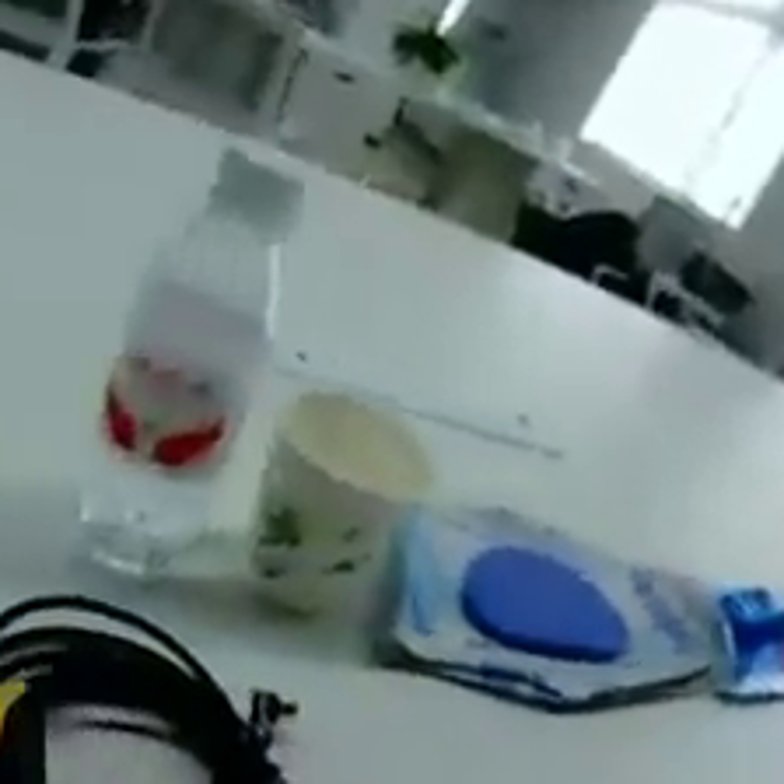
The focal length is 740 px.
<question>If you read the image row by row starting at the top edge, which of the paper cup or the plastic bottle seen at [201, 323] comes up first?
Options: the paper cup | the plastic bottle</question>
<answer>the plastic bottle</answer>
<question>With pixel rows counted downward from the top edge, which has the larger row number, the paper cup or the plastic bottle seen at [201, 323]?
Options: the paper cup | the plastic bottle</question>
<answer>the paper cup</answer>
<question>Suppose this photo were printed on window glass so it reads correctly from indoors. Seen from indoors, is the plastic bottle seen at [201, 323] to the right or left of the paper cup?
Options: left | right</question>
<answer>left</answer>
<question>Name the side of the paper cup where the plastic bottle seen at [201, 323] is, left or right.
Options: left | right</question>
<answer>left</answer>
